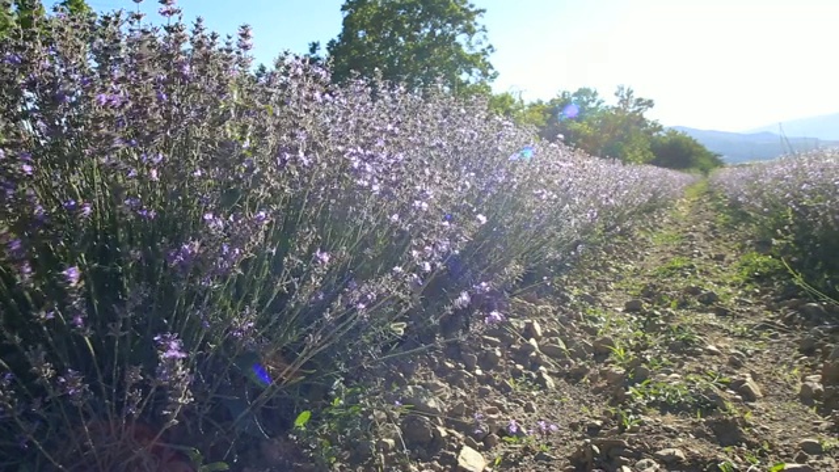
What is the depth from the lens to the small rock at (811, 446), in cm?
234.6
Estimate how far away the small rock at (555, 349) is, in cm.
345.7
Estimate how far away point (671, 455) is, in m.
2.243
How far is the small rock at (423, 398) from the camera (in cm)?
246.1
